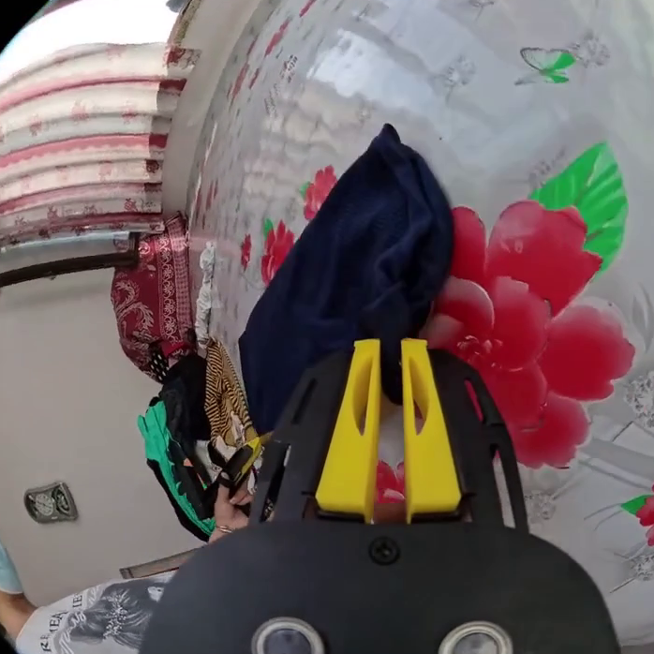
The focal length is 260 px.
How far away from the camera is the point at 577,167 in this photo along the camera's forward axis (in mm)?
89

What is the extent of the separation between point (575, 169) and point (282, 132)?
0.467 metres

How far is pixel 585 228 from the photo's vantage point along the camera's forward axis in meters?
0.093

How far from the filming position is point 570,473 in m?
0.099

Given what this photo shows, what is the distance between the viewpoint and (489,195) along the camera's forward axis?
141mm

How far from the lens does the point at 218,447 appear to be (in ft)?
2.471

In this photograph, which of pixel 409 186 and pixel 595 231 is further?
pixel 409 186

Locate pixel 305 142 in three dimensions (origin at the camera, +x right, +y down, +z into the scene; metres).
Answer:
(-0.041, -0.267, 0.340)

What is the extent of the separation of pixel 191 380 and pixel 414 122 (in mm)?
1058

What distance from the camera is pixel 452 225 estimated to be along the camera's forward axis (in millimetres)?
167

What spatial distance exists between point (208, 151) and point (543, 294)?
155.5 cm

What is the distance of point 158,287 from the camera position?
159.3 centimetres

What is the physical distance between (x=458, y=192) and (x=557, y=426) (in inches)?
6.76

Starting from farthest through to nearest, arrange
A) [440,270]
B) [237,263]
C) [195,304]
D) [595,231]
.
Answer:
[195,304]
[237,263]
[440,270]
[595,231]

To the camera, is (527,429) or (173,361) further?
(173,361)

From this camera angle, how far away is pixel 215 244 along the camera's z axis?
2.891ft

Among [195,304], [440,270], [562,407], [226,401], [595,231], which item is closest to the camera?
[595,231]

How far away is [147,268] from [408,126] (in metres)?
1.927

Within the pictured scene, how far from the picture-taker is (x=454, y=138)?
0.156 meters

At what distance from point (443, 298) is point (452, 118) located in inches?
5.71

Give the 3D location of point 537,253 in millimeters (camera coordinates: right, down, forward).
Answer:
(120, -47, 120)

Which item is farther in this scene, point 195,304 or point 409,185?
point 195,304

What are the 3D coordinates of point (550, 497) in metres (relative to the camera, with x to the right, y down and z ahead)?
(0.143, 0.112, 0.107)
